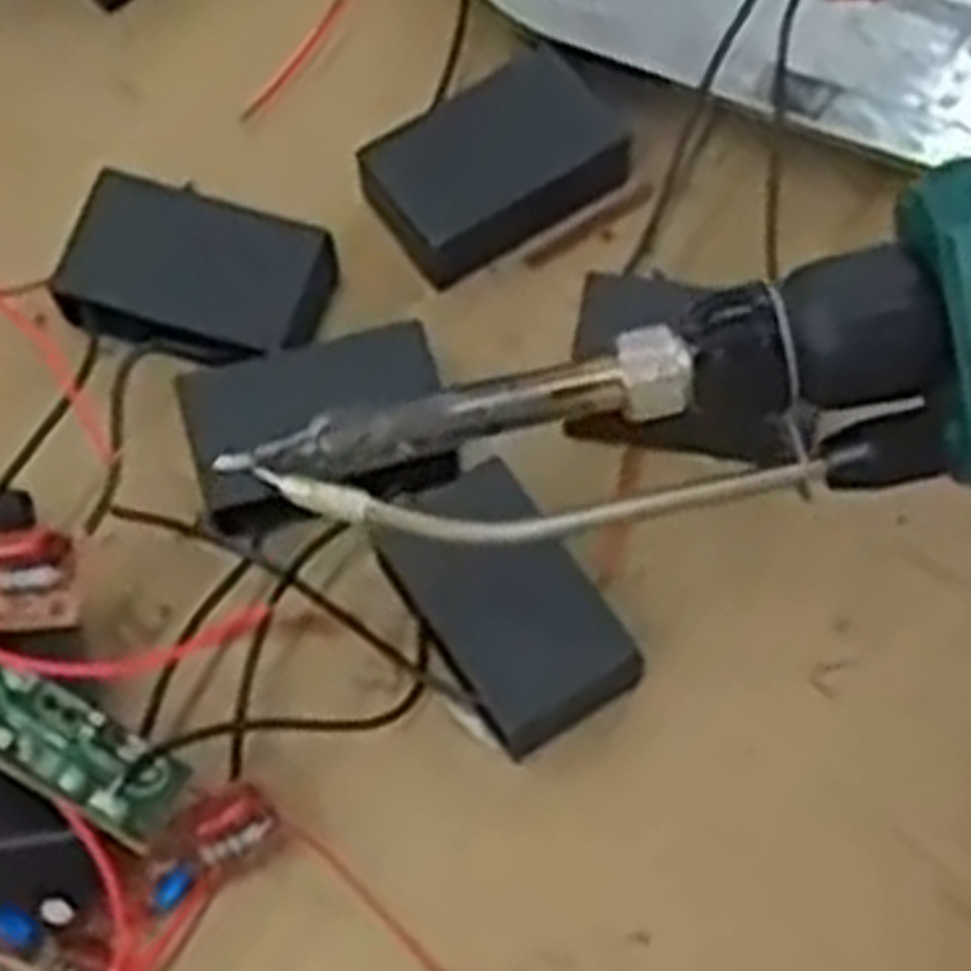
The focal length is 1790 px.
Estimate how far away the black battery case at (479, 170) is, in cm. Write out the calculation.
Endpoints: (394, 239), (616, 103)
Actual size ≈ 5.3 cm
Apparent size = √((616 - 394)² + (239 - 103)²) = 260 px
Distance = focal length · actual size / apparent size = 1790 · 5.3 / 260 = 36.5 cm
